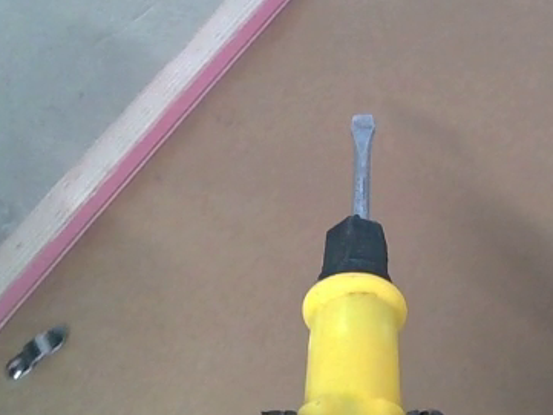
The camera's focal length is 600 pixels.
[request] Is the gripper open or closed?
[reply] It looks closed around the yellow handle, though barely any of the gripper is in view.
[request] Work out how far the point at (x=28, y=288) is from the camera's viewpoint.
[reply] Roughly 219 mm
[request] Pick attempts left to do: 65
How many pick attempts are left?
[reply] 65 pick attempts
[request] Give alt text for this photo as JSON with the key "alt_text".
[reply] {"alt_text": "A yellow and black flat-tipped screwdriver over a brown surface with a pink edge, with a small shiny metal object at the lower left."}
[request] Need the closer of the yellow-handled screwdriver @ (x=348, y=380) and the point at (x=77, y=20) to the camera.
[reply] The yellow-handled screwdriver @ (x=348, y=380)
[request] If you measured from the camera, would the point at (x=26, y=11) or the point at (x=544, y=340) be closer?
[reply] The point at (x=544, y=340)
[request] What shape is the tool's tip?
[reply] Flat, like a blade
